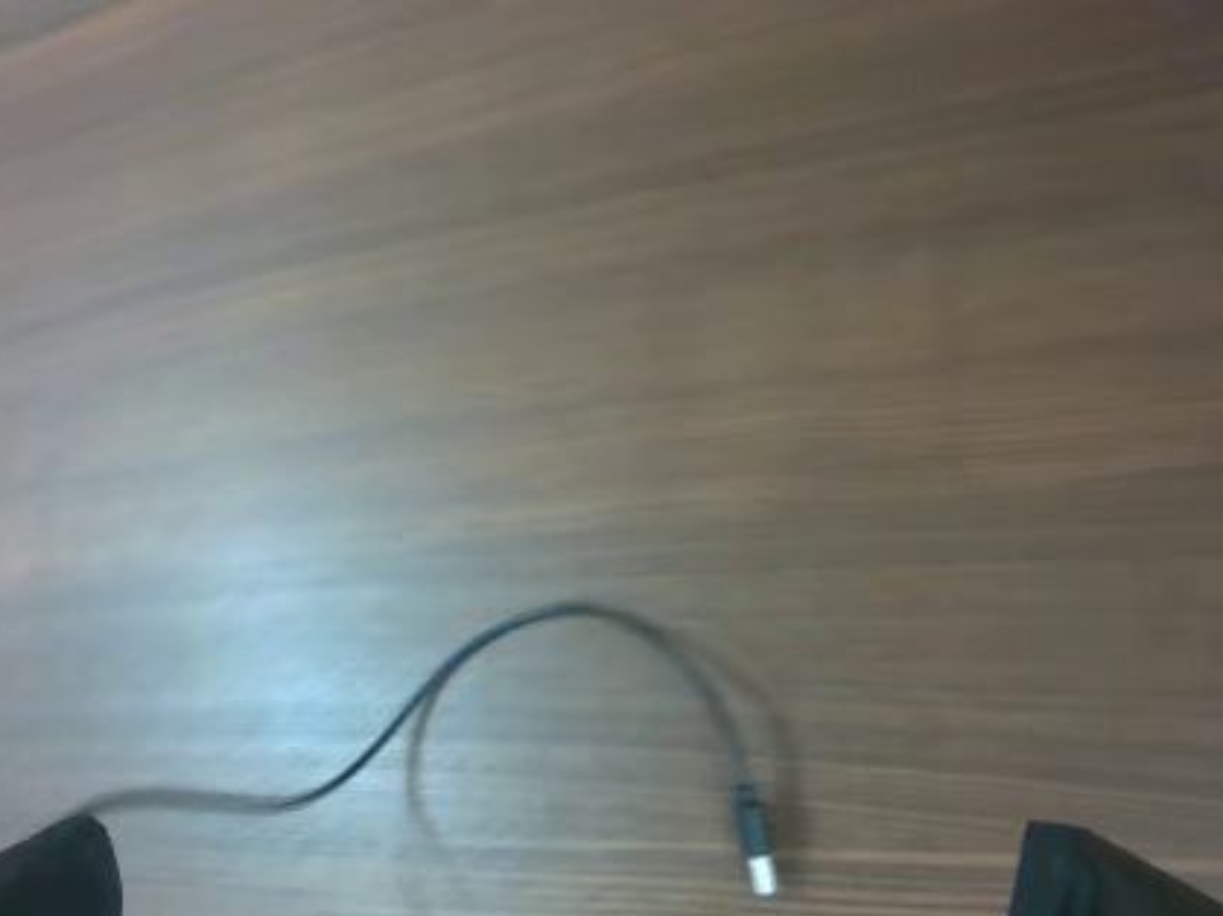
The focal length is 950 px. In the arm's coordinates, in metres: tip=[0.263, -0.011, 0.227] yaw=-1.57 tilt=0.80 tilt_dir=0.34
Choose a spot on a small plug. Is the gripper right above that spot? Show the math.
Small plug: at (760, 870)
Spot straight below the gripper: (818, 846)
Offset right in the image ≈ -0.019 m
Offset up in the image ≈ -0.008 m
Image right, in the arm's axes = (cos(yaw), sin(yaw)) = (cos(-1.57), sin(-1.57)) = (0.001, -1.000)
Image up, in the arm's axes = (-sin(yaw), cos(yaw)) = (1.000, 0.001)
Move = offset right × image right + offset up × image up = -0.019 × (0.001, -1.000) + (-0.008) × (1.000, 0.001) = (-0.008, 0.019) m
New position = tip + move = (0.263, -0.011) + (-0.008, 0.019) = (0.255, 0.008) m
Distance to move = √((-0.008)² + 0.019²) = 0.021 m
Lined up (within 0.02 m)? 0.021 ≥ 0.02, so no
